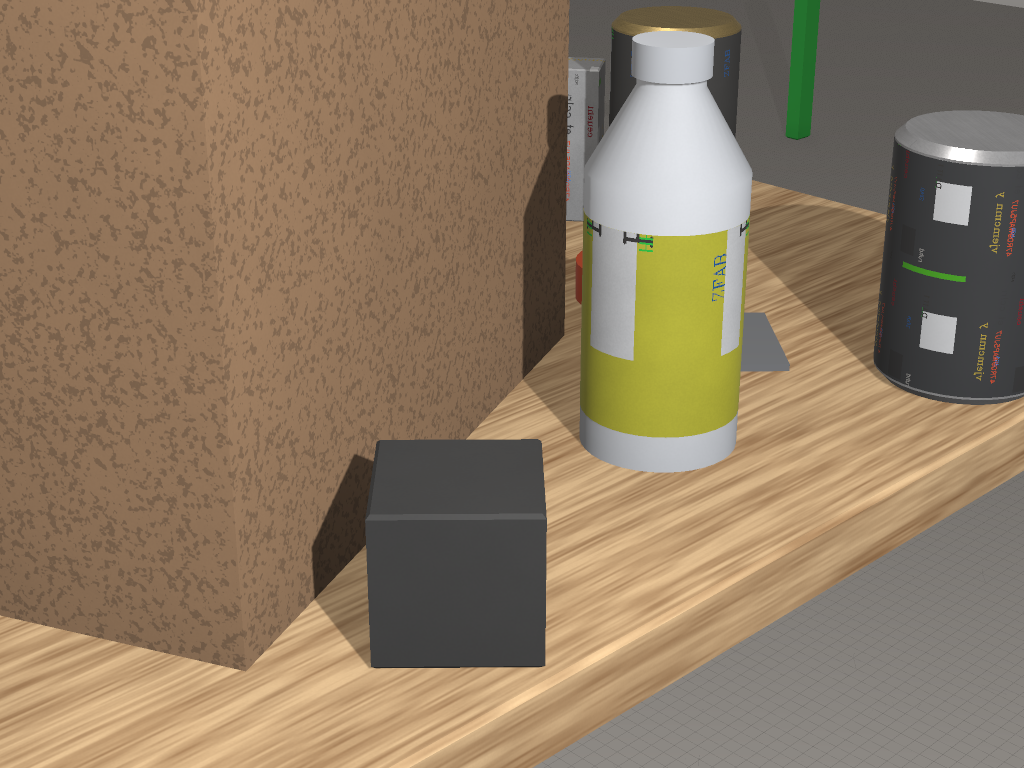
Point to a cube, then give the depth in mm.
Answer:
[457,554], 499 mm

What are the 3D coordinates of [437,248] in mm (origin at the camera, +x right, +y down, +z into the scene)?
(-28, -50, 611)

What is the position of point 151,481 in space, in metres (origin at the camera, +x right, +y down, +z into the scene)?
(-0.109, 0.029, 0.499)

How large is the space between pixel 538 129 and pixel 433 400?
0.138 meters

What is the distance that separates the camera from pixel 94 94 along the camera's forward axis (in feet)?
1.490

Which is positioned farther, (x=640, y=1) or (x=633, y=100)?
(x=640, y=1)

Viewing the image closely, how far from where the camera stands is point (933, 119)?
2.301ft

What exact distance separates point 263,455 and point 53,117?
0.386 feet

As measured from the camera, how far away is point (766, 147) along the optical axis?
3.661 meters

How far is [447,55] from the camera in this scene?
23.37 inches

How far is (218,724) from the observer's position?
489 mm

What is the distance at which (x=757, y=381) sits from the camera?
0.722m

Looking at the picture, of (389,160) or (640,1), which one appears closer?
(389,160)

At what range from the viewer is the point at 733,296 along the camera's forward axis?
0.624 meters

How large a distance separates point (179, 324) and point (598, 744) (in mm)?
1242

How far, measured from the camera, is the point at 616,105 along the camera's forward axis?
2.780 ft

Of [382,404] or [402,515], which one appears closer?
[402,515]

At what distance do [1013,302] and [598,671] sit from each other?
0.870 ft
